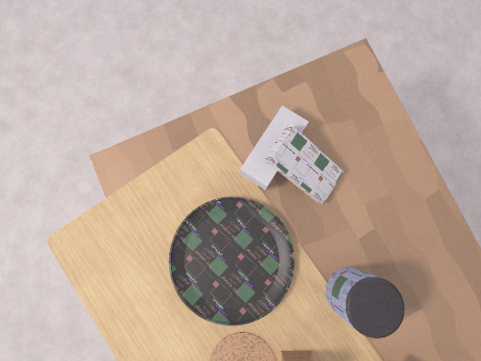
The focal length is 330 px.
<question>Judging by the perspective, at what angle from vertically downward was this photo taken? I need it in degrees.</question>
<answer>9</answer>
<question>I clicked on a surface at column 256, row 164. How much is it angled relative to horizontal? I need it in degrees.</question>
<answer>0</answer>
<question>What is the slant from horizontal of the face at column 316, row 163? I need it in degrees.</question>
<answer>29</answer>
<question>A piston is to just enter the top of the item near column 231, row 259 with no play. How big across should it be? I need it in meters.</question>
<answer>0.191</answer>
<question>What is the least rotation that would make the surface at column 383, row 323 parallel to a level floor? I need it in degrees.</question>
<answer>0</answer>
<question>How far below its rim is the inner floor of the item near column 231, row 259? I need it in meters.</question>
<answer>0.011</answer>
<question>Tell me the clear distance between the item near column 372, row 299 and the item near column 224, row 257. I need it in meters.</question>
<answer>0.055</answer>
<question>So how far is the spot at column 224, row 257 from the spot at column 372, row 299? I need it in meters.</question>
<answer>0.223</answer>
